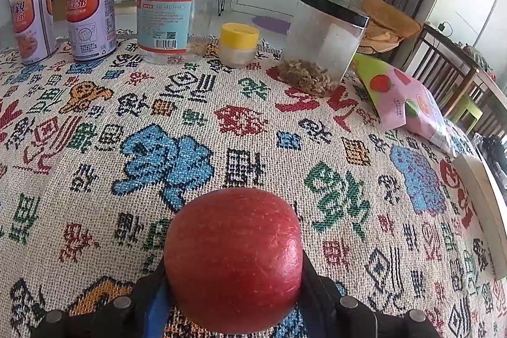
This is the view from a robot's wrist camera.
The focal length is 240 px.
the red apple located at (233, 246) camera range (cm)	8
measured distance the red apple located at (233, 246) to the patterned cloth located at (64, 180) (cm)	14
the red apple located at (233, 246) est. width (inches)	2
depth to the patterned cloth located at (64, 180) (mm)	146
